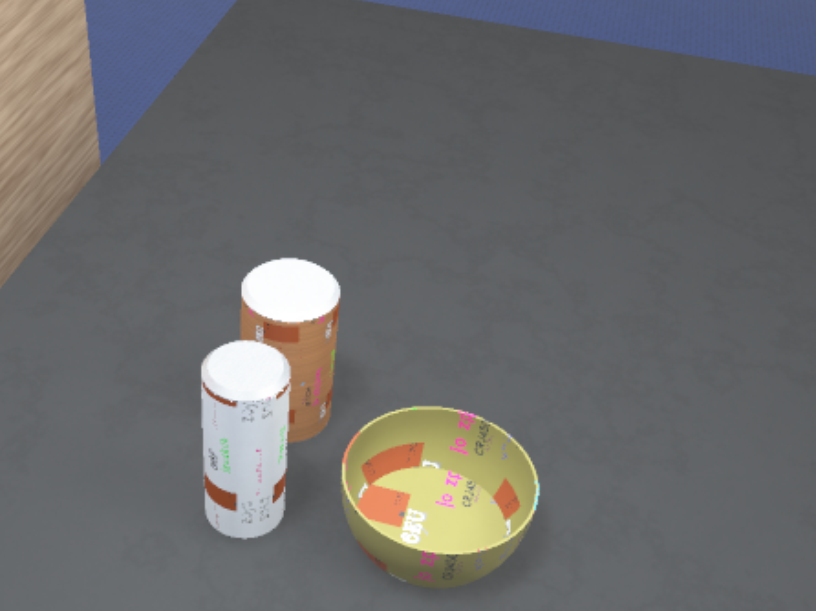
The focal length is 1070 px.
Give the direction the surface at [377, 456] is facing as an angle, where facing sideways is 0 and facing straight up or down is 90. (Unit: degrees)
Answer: Roughly 17 deg.
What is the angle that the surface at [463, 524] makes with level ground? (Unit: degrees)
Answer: Roughly 0 deg.
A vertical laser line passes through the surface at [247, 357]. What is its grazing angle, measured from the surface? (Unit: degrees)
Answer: Roughly 90 deg.
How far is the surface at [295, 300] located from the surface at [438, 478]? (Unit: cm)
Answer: Roughly 16.5 cm.
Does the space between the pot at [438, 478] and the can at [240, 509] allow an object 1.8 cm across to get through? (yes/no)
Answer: Yes.
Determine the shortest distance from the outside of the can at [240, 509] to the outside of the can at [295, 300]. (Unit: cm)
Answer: Roughly 3.8 cm.
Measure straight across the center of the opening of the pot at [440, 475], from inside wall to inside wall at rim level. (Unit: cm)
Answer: Roughly 12.3 cm.
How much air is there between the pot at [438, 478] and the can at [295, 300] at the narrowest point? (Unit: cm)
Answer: Roughly 4.6 cm.
